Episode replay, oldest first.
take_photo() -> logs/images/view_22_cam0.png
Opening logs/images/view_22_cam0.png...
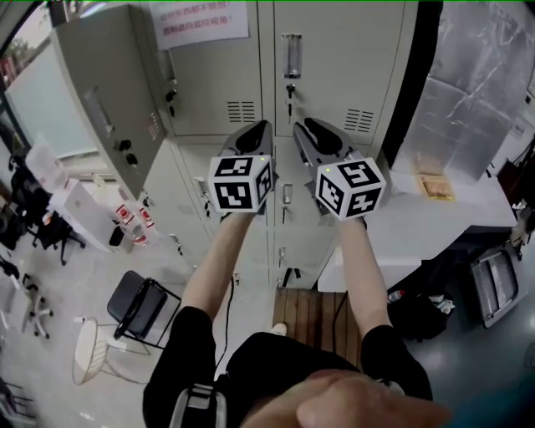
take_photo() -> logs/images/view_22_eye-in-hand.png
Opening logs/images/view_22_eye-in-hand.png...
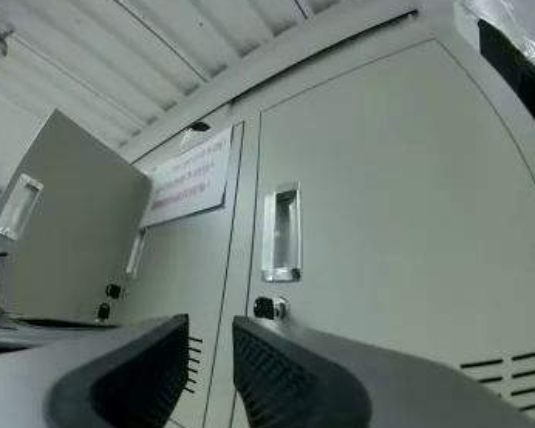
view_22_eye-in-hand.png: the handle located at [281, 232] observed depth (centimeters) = 24.4
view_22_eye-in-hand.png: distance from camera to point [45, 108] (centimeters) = 137.4
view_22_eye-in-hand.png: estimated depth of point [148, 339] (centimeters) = 7.4
